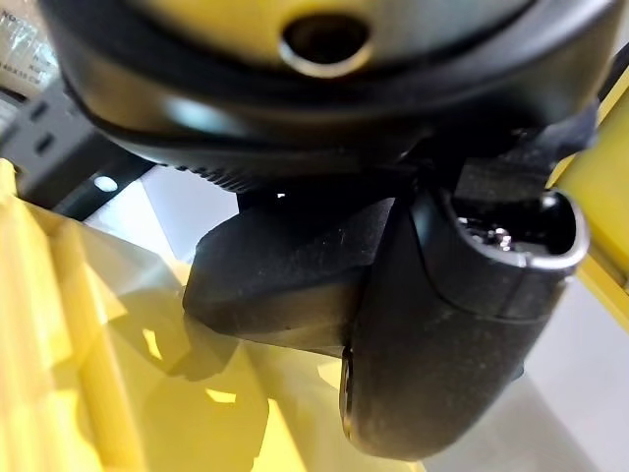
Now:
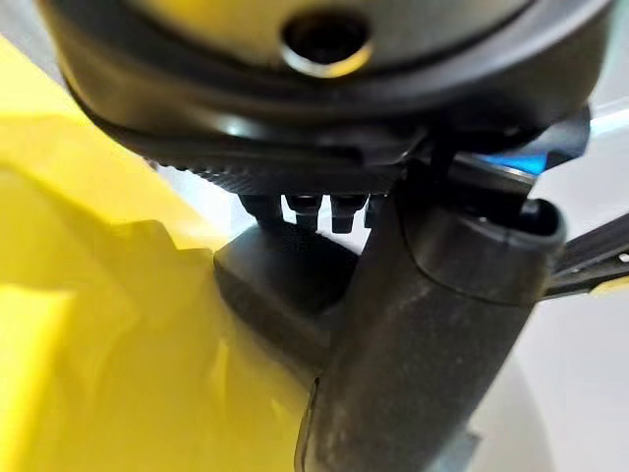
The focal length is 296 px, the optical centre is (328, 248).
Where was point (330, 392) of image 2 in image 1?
on the gripper
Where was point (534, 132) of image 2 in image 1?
on the gripper
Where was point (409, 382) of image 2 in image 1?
on the gripper
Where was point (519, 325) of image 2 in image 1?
on the gripper
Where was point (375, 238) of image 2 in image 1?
on the gripper
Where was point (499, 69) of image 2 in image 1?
on the gripper
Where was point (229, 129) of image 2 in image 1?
on the gripper
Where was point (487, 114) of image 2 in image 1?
on the gripper
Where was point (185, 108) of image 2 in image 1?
on the gripper
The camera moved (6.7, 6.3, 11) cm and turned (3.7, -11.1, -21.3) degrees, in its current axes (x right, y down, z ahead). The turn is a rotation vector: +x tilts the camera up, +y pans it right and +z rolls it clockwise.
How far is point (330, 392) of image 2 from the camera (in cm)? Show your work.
Match in image 1: it moves with the camera, so can't triangulate
Estimated depth ≈ 7.7 cm
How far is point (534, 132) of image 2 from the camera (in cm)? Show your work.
Match in image 1: it moves with the camera, so can't triangulate
Estimated depth ≈ 4.9 cm
